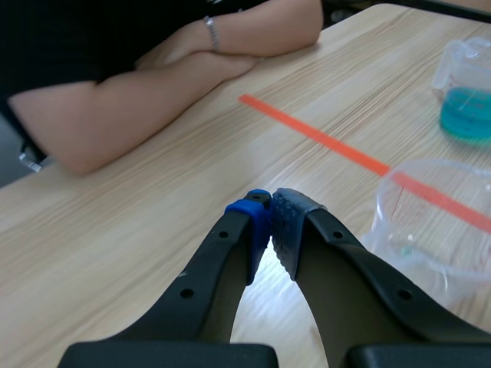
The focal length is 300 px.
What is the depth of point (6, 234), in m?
0.304
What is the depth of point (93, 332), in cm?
23.8
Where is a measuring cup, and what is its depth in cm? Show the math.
Pixel: (462, 77)
Edge pixels: (461, 41), (461, 136)
Size in the image = 136 − 41 = 95 px
Actual size ≈ 11.8 cm
Depth = focal length × actual size ÷ size in the image = 300 × 11.8 ÷ 95 = 37.3 cm
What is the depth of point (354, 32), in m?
0.610
